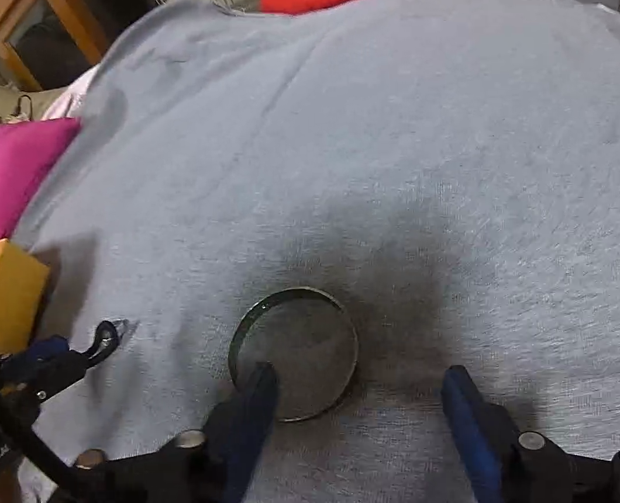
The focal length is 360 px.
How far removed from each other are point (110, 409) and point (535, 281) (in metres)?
0.24

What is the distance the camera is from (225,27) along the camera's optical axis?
1.646 feet

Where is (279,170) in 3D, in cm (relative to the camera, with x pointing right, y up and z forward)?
(-2.1, 5.3, 23.3)

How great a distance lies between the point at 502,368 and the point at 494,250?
5.6cm

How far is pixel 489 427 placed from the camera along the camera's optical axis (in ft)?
0.25

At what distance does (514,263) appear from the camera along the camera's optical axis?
5.65 inches

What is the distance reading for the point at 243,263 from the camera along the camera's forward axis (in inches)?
7.80

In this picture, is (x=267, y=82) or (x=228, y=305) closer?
(x=228, y=305)

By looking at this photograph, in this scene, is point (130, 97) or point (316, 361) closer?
point (316, 361)

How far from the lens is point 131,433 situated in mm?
165

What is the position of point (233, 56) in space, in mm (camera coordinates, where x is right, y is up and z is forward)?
(-107, 256, 419)

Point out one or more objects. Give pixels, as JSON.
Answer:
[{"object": "round metal bangle", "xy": [293, 355]}]

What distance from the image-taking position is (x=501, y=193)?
16.5 centimetres

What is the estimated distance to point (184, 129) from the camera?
34.4cm

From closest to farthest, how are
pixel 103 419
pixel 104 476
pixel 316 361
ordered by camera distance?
pixel 104 476, pixel 316 361, pixel 103 419

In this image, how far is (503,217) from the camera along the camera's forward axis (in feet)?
0.52

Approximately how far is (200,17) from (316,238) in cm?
56.2

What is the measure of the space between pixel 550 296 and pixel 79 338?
310 mm
